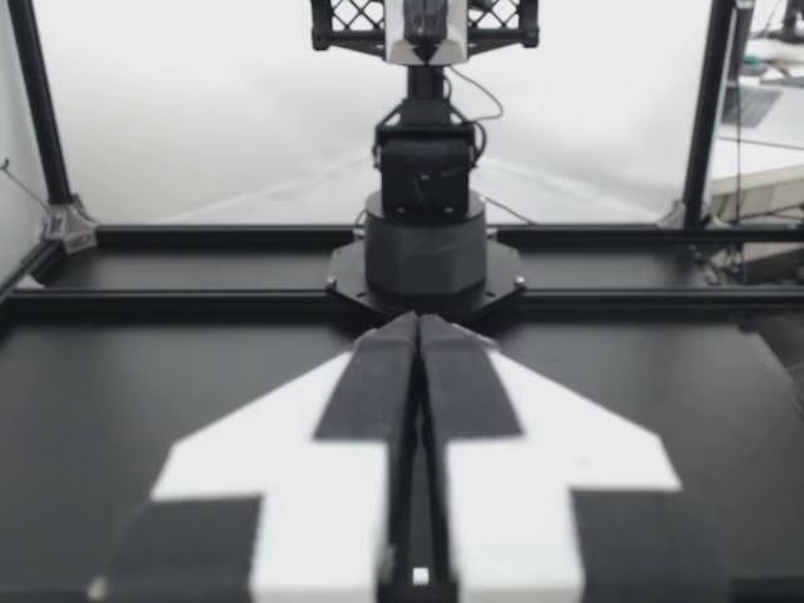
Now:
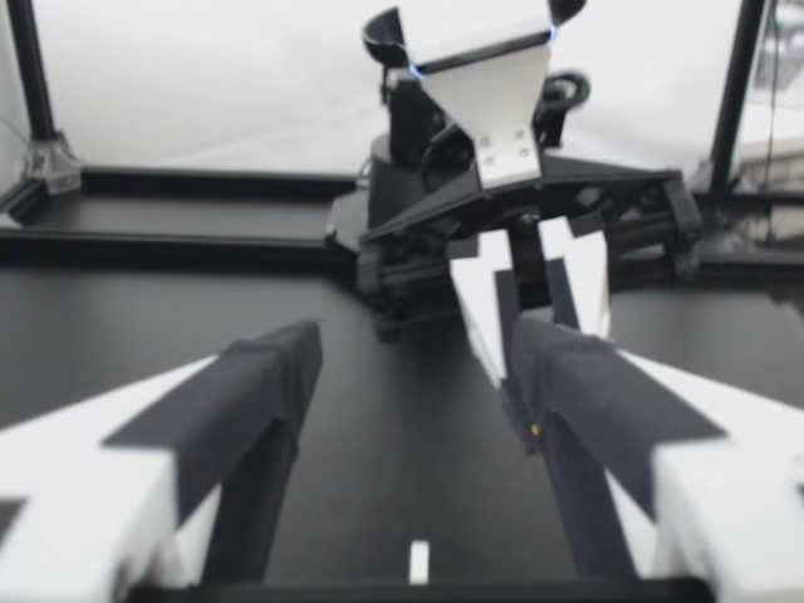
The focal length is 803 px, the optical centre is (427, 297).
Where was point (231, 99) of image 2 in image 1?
[234, 158]
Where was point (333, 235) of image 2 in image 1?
[333, 285]
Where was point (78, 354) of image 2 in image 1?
[105, 407]
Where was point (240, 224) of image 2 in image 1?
[247, 276]
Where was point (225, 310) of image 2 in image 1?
[237, 360]
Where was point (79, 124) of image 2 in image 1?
[94, 186]
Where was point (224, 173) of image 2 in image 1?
[229, 228]
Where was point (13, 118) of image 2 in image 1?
[31, 184]
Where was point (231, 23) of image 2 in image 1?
[232, 88]
